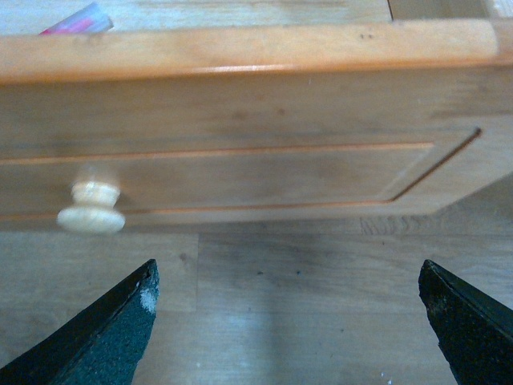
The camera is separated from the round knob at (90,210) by 0.127 metres.
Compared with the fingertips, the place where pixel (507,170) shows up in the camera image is higher.
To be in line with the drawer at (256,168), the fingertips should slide 0.008 metres to the left.
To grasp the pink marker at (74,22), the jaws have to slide left.
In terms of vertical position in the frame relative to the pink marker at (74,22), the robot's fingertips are further down.
